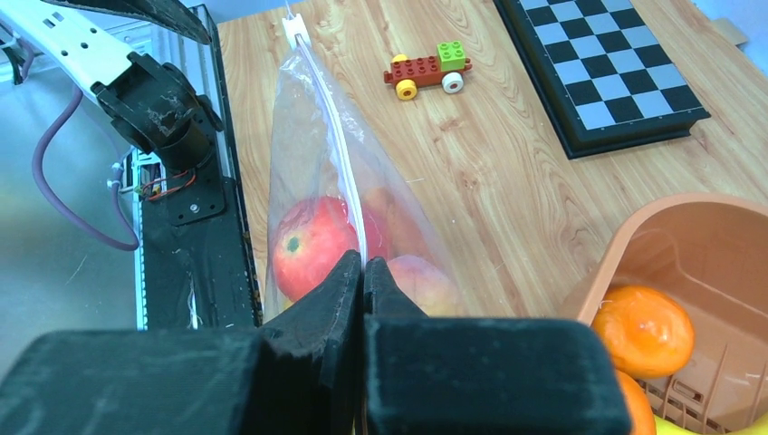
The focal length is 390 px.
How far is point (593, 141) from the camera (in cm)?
45.3
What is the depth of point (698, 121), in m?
0.490
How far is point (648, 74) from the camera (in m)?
0.480
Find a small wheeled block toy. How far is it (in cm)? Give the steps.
Position in the image: (436, 70)
Opposite edges: (384, 77), (471, 64)
Apparent size = √((471 − 384)² + (77 − 64)²) = 88 px
True size ≈ 11.9 cm
Depth = focal length × true size ÷ apparent size = 390 × 11.9 ÷ 88 = 52.7 cm
